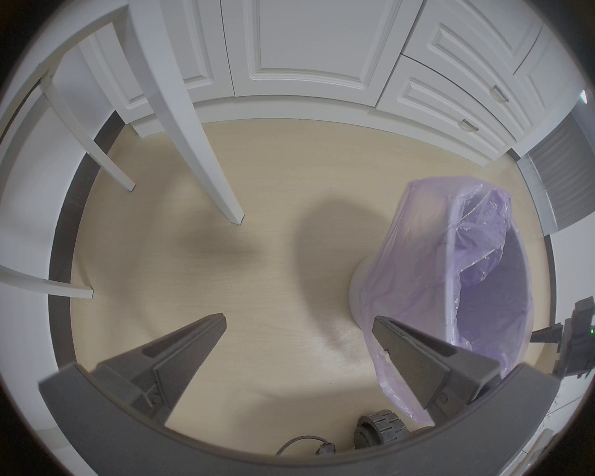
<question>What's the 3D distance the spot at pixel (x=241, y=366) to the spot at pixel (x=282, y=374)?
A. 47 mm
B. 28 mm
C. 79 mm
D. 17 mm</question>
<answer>C. 79 mm</answer>
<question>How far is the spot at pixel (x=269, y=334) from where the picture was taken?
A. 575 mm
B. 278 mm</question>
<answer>B. 278 mm</answer>
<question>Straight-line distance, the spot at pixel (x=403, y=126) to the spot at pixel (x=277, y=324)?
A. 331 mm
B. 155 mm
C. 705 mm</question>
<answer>C. 705 mm</answer>
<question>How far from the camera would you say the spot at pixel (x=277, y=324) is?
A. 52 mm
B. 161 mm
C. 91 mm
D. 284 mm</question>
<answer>D. 284 mm</answer>
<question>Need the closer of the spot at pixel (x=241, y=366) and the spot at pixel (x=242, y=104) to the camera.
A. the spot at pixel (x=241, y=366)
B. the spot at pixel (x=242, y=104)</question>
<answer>A. the spot at pixel (x=241, y=366)</answer>
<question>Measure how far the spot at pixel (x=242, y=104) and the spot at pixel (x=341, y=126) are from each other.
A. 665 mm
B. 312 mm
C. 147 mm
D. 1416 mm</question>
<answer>B. 312 mm</answer>
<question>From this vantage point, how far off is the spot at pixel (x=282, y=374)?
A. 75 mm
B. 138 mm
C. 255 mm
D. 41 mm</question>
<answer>C. 255 mm</answer>
